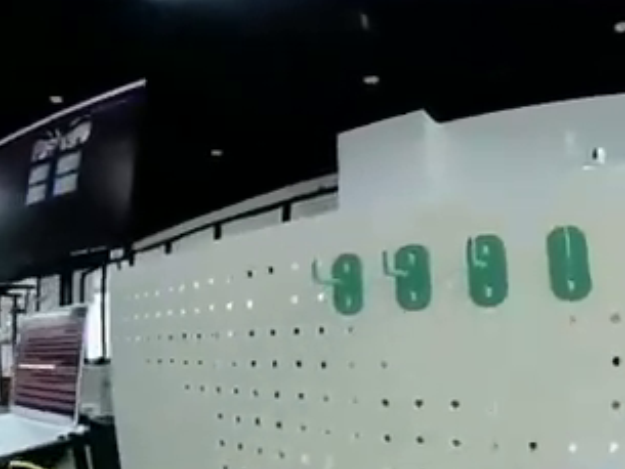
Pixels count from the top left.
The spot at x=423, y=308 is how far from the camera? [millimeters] 275
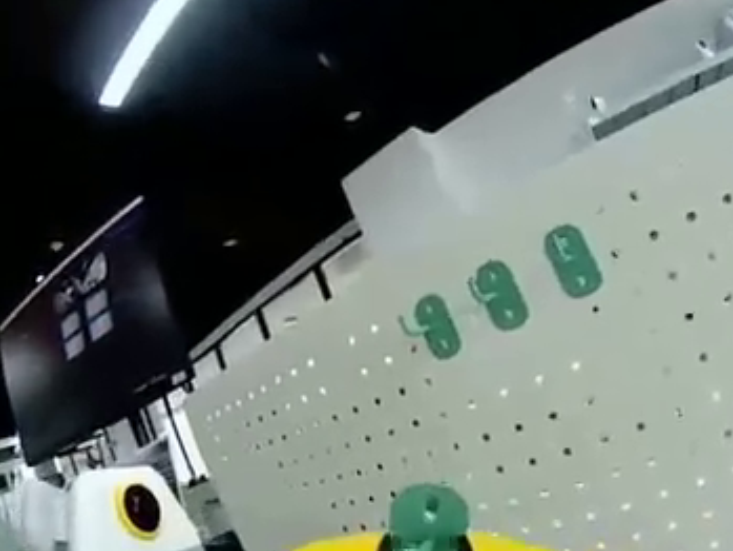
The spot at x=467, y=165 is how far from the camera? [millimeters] 2910
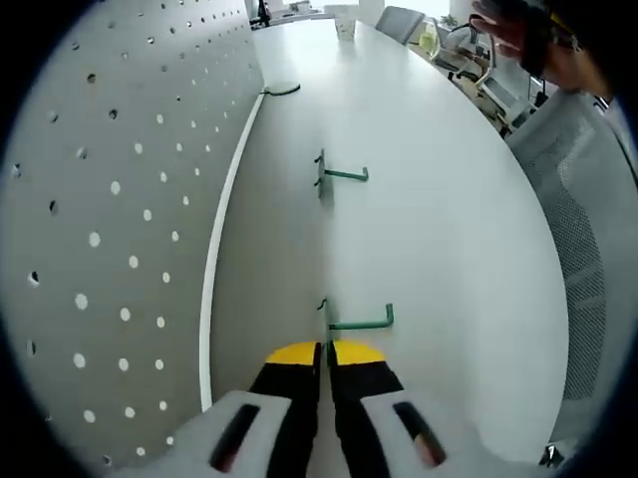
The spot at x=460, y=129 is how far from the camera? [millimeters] 198
